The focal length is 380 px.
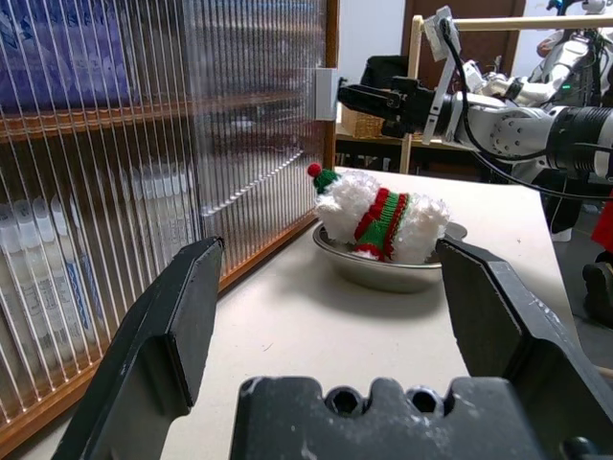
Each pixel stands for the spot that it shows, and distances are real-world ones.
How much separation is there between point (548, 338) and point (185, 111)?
260 millimetres

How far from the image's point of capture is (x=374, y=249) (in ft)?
1.15

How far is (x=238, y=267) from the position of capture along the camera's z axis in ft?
1.15

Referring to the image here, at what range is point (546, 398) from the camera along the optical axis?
2.62 inches

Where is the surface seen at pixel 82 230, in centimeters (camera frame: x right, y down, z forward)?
(-13.0, 0.0, 21.6)

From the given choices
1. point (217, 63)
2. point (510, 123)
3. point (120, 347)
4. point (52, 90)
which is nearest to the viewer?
point (120, 347)

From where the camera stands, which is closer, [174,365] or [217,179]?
[174,365]

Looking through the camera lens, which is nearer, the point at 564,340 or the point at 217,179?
the point at 564,340

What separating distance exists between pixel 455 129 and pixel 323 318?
0.851 feet

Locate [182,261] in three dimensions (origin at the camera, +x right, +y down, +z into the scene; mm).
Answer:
(-28, 7, 86)

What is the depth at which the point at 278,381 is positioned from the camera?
61 mm

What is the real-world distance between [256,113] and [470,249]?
286mm

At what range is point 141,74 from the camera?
23.1cm

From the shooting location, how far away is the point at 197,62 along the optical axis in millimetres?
267

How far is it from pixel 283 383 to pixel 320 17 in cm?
43.7

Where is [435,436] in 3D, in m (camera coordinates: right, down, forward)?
(0.019, 0.030, 0.054)

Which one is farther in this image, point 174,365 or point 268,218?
point 268,218

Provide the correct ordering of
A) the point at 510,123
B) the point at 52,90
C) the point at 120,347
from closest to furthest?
the point at 120,347, the point at 52,90, the point at 510,123

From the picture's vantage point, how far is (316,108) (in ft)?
1.43

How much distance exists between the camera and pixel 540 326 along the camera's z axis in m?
0.07

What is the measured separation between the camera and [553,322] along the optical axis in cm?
6.9

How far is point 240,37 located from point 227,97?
0.05 metres

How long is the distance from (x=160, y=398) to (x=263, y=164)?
0.31 m
